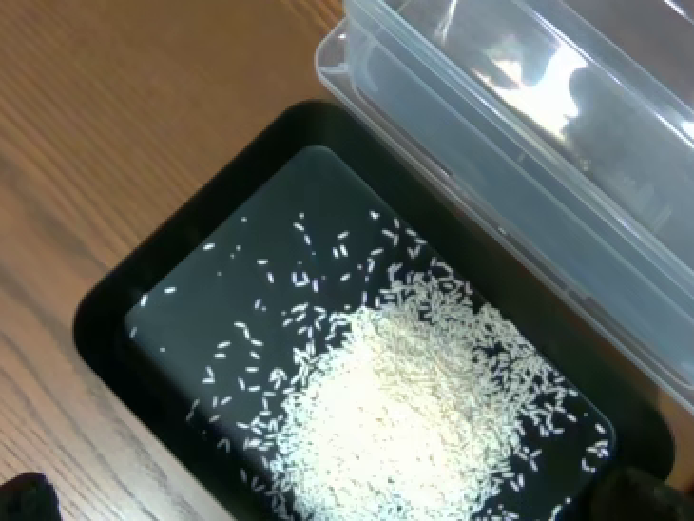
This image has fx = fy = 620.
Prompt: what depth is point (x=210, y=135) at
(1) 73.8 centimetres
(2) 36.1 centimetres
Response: 2

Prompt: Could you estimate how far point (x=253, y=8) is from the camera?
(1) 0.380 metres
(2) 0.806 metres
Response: 1

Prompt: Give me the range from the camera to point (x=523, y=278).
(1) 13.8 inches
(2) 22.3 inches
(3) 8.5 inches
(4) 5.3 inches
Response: 1

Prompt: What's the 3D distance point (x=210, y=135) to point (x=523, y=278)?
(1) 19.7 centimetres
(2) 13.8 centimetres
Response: 1

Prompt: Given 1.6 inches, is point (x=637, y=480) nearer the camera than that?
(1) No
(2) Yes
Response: 1

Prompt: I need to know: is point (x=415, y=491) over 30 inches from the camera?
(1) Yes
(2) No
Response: 2

